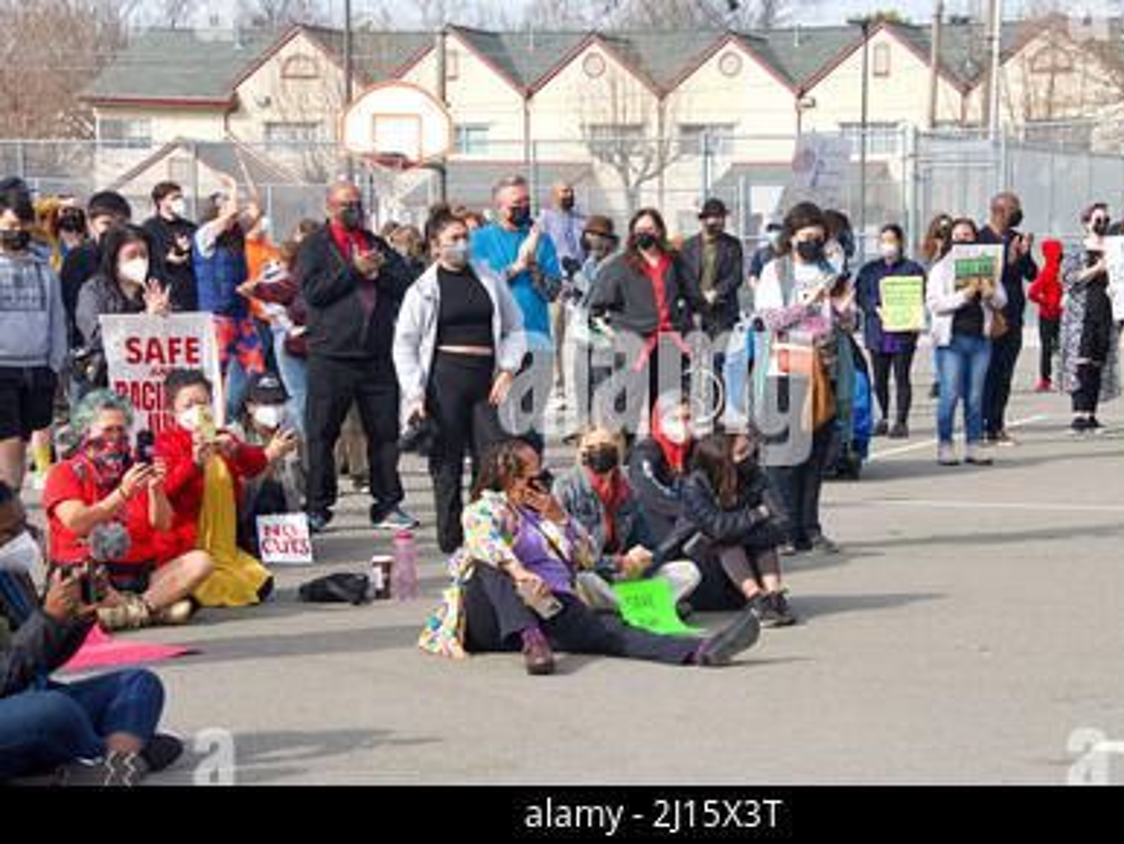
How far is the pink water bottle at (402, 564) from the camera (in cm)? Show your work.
Edge pixels: (404, 529), (404, 599)
Physical span ≈ 35.4 cm
Apparent span = 599 − 529 = 70 px
Focal length ≈ 2370 px
Depth = focal length × physical span / apparent span = 2370 × 35.4 / 70 = 1198.5 cm
